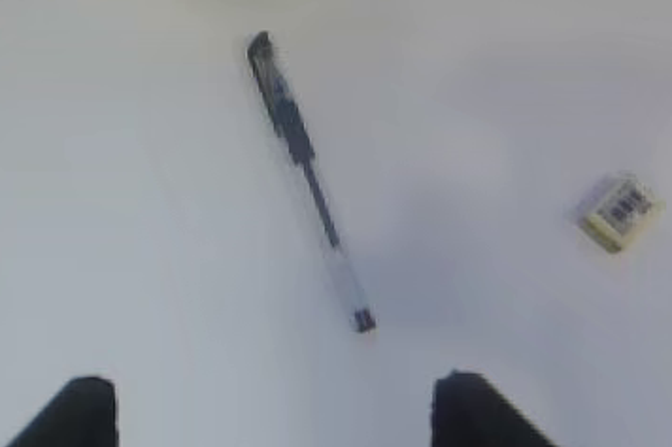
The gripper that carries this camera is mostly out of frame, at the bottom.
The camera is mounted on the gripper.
Are my fingertips within 20 cm of the small eraser?
no

